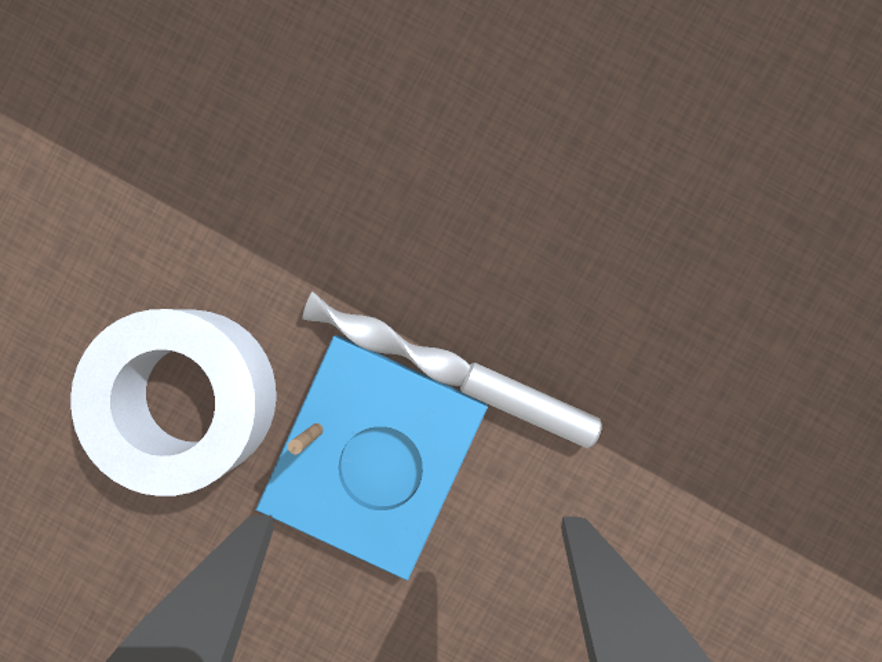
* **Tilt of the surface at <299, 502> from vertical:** 90 degrees
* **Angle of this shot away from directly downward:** 2 degrees
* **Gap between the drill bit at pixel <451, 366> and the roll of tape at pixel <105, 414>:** 0.018 m
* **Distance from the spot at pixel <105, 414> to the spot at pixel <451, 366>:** 0.105 m
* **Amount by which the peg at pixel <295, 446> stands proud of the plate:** 0.023 m
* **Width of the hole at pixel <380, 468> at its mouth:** 0.027 m
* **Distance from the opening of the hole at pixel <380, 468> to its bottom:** 0.004 m
